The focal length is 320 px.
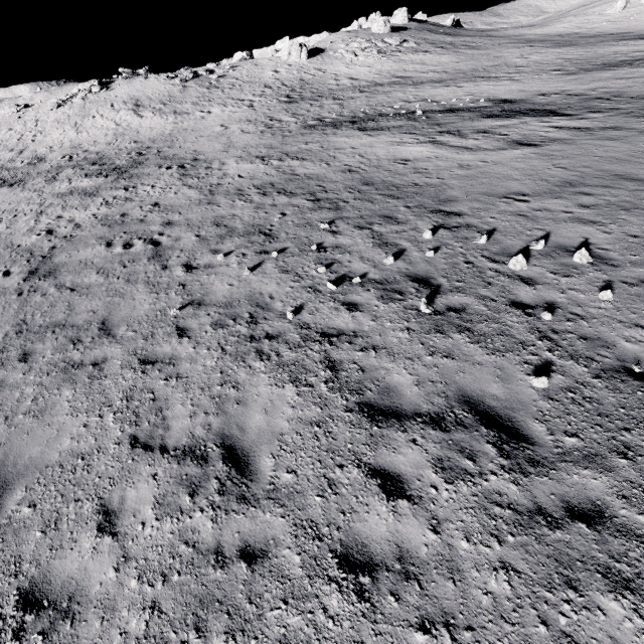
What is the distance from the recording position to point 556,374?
546 cm

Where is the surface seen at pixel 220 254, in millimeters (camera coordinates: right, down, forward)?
(-3312, -2225, 10547)

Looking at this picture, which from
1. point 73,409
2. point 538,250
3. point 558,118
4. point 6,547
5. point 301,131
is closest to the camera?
point 6,547

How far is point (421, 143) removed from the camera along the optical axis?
17.9 m

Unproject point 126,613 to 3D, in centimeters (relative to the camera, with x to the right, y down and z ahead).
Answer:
(-232, 346, 382)

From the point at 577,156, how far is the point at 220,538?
57.6 feet

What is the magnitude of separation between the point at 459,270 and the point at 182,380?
23.0 ft

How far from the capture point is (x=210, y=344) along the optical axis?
24.1 ft

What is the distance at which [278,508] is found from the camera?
446 cm

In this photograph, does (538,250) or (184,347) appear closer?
(184,347)

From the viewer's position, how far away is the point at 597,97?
20297mm

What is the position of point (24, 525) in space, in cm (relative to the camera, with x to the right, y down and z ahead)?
(-444, 305, 481)

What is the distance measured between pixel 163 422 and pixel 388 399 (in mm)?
4099

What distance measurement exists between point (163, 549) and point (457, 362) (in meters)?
5.41

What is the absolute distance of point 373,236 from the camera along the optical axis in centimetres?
1023

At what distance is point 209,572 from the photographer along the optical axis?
401 cm

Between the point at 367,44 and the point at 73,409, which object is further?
the point at 367,44

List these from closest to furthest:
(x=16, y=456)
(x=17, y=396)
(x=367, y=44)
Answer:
(x=16, y=456) < (x=17, y=396) < (x=367, y=44)

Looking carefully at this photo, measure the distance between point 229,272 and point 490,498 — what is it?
8.44 meters

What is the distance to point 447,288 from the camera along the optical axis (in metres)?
7.70

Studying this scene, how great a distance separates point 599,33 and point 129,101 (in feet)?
240

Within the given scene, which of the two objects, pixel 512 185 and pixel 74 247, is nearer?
pixel 512 185

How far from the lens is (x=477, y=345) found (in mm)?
6199
